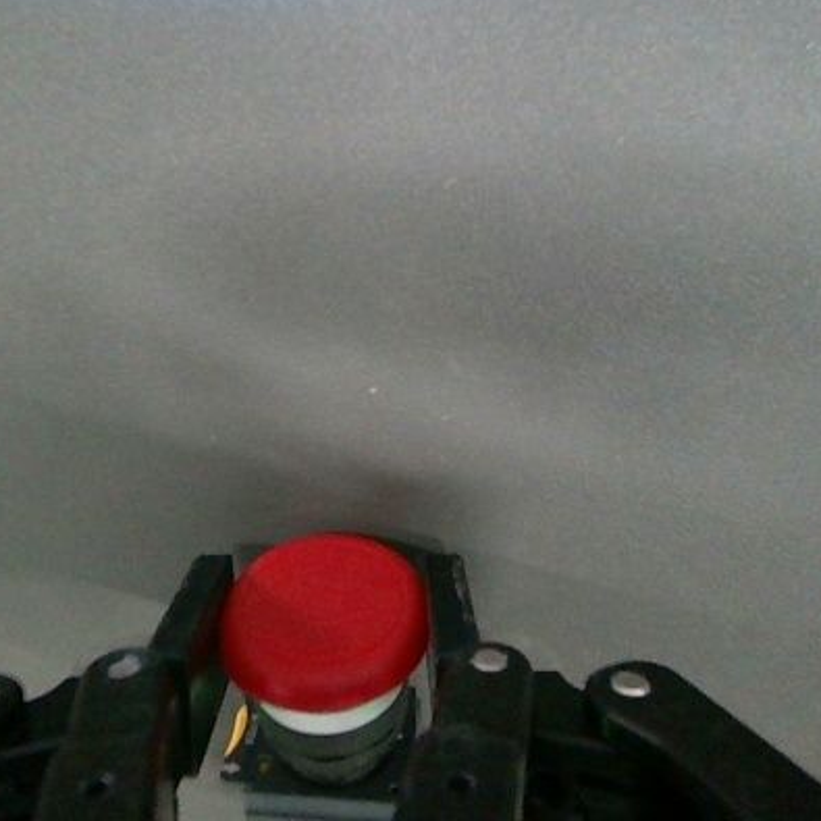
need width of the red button 35 millimeters
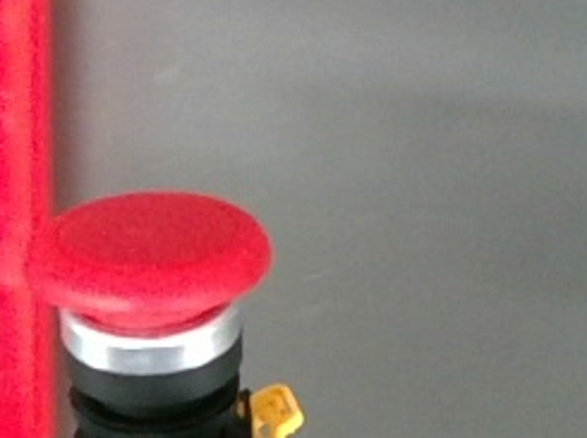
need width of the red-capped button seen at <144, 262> 36 millimeters
